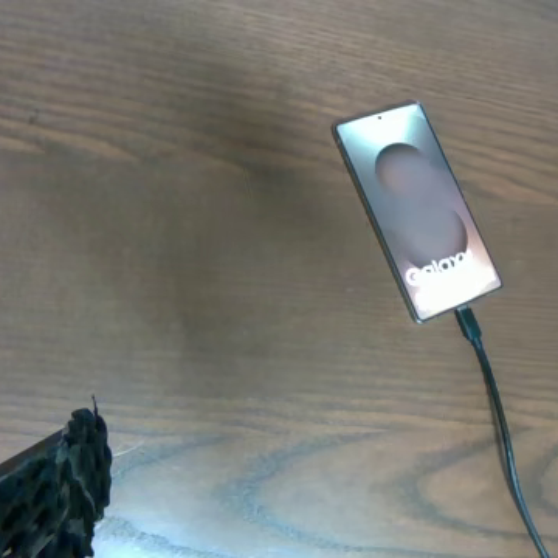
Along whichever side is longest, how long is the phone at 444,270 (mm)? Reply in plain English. Lengthwise, the phone at 444,270 comes in at around 160 mm.
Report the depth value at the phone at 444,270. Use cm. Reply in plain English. The z-distance from the camera to the phone at 444,270 is 37.6 cm.
